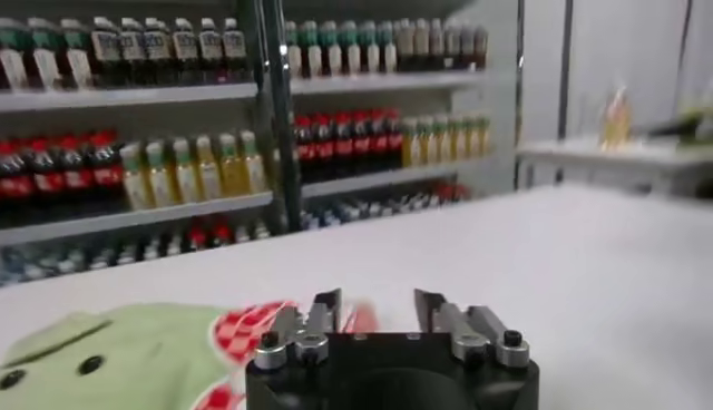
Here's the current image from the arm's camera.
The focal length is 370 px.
(1) Which is closest to the camera between pixel (187, 109) and pixel (95, 56)?
Solution: pixel (95, 56)
(2) camera to pixel (563, 333) distance pls
(in centimeters) Round it. Leave out the unit.
Solution: 31
(3) Give the depth of pixel (539, 52) relative to the camera. (in centimeters) Round it. Leave out the unit.
Solution: 231
(4) Give me the depth of pixel (44, 256). (in centimeters) Round it. Leave out the unit.
Solution: 116
(5) What's the z-distance of pixel (17, 175) from the camera in centimeters? Round it. Leave out the unit.
Solution: 100
(6) Let me know the depth of pixel (103, 185). (in centimeters) Round it. Leave out the unit.
Solution: 109
(7) How distant is pixel (44, 256) from pixel (17, 175) in centimeters? Round it. Leave out the unit.
Solution: 29
